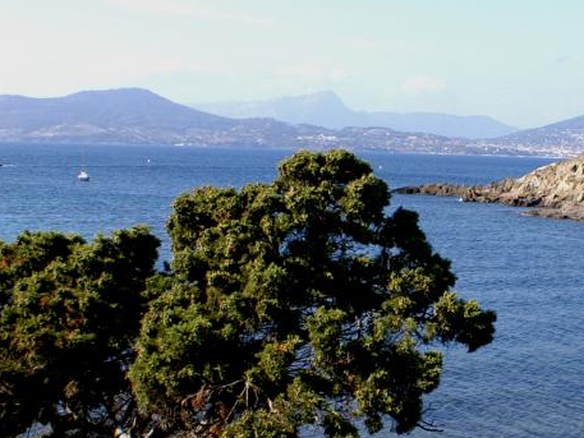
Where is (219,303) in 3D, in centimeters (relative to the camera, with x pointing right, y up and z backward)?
(-134, -167, -1829)

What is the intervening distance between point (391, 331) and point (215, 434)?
3929 mm

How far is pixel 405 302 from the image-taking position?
17.9 metres

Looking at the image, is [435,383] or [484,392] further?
[484,392]

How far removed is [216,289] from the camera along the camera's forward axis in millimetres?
18708

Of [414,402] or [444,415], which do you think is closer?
[414,402]

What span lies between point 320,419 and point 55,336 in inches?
217

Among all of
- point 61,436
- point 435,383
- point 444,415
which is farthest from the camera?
point 444,415

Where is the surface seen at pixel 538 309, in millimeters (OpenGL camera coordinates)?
(16464, -6131, -58794)

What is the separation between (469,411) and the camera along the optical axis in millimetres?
38640

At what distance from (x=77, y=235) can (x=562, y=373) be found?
1179 inches

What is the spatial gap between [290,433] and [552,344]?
3679cm

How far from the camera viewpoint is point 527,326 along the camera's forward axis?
5438 centimetres

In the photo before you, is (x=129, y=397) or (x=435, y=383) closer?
(x=435, y=383)

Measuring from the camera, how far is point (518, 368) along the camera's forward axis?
44912mm

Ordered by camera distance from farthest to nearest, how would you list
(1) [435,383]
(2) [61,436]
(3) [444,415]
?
(3) [444,415] > (2) [61,436] > (1) [435,383]

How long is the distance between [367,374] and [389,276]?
287cm

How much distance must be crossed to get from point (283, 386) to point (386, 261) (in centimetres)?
387

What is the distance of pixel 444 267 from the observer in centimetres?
1920

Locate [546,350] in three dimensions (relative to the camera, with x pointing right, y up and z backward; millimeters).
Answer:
(14066, -7355, -48639)

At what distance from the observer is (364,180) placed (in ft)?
63.6

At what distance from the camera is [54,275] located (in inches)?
783

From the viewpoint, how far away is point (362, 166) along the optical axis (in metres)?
20.3
